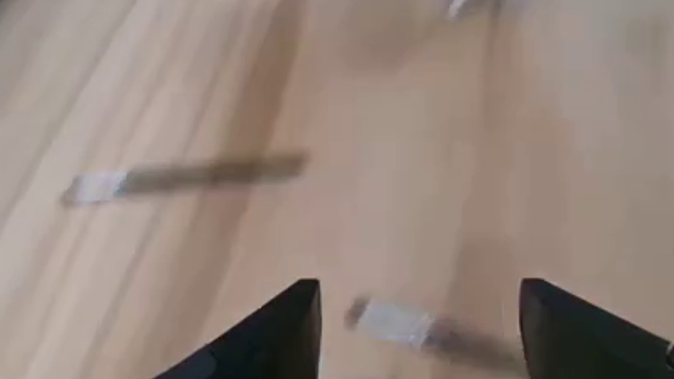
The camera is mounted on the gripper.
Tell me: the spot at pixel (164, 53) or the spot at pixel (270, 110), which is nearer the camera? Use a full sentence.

From the camera's viewpoint, the closer of the spot at pixel (164, 53) and the spot at pixel (270, 110) is the spot at pixel (270, 110).

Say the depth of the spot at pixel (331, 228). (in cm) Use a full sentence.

The image puts the spot at pixel (331, 228) at a depth of 26.8 cm.

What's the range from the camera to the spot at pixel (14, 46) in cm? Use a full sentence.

In camera coordinates, the spot at pixel (14, 46) has a depth of 41.4 cm.

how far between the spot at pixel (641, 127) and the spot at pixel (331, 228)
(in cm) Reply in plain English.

Straight-line distance, the spot at pixel (641, 127) to the spot at pixel (331, 228): 15.9 cm.

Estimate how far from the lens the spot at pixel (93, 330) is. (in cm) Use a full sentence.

From where the picture was taken, the spot at pixel (93, 330) is about 26.8 cm away.

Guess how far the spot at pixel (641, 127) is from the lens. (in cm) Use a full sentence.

The distance between the lens and the spot at pixel (641, 127) is 25.7 cm.

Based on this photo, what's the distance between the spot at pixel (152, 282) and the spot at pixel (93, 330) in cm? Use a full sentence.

Taking depth into account, the spot at pixel (152, 282) and the spot at pixel (93, 330) are 3.5 cm apart.

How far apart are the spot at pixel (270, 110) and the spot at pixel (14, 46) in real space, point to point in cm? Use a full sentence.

The segment joining the spot at pixel (270, 110) and the spot at pixel (14, 46) has a length of 22.5 cm.

